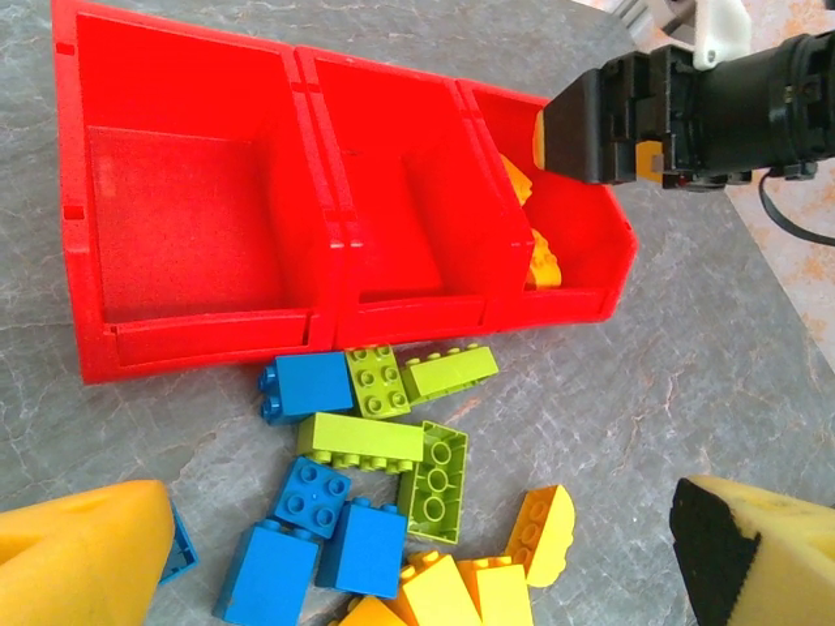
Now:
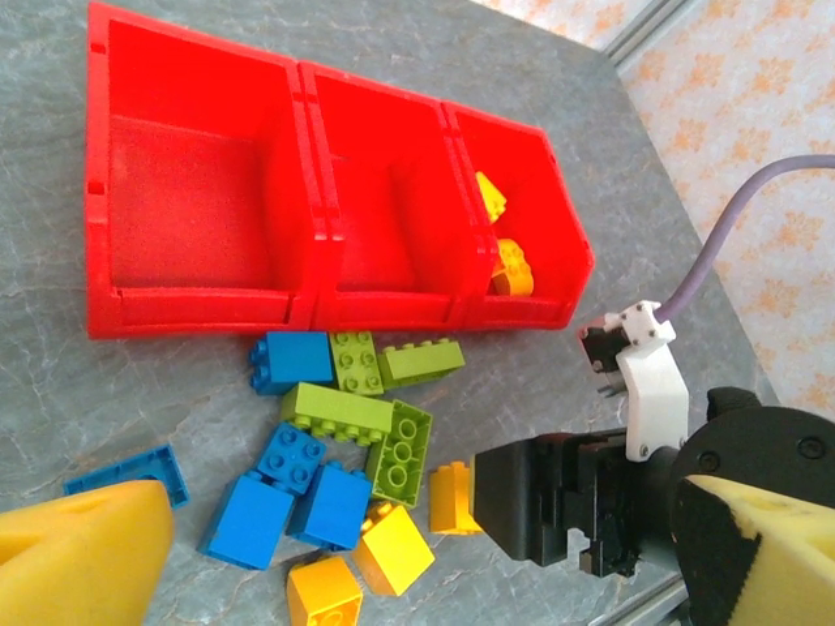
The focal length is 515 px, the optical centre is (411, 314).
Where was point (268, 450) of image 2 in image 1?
[285, 491]
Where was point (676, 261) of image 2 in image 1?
[712, 233]
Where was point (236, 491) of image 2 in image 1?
[253, 544]
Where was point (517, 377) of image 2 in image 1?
[555, 377]
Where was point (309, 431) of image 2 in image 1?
[331, 464]
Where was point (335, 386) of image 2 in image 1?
[357, 412]
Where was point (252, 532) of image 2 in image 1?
[274, 593]
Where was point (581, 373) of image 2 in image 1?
[623, 365]
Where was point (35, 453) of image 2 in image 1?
hidden
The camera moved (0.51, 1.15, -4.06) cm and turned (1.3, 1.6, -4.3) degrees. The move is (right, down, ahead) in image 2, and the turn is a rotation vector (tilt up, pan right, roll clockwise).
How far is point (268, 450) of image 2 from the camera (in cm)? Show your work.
Match in image 1: (285, 491)
Lens distortion: small
With the camera's turn undone = (285, 491) rotated by (-1.3, -1.6, 4.3) degrees = (255, 495)
Disparity in y = 495 - 450 = 45 px
Pixels from centre = 495 - 314 = 181 px
Depth = (focal length * move down - pixels from centre * move ahead) / disparity = (515 * 1.15 - 181 * (-4.06)) / 45 = (592.25 - (-734.86)) / 45 = 1327.11 / 45 = 29.5 cm
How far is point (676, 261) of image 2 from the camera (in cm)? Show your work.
Match in image 1: (712, 233)
Lens distortion: small
With the camera's turn undone = (712, 233) rotated by (-1.3, -1.6, 4.3) degrees = (697, 268)
Disparity in x = 697 - 676 = 21 px
Pixels from centre = 697 - 411 = 286 px
Depth = (focal length * move right - pixels from centre * move ahead) / disparity = (515 * 0.51 - 286 * (-4.06)) / 21 = (262.65 - (-1161.16)) / 21 = 1423.81 / 21 = 67.8 cm
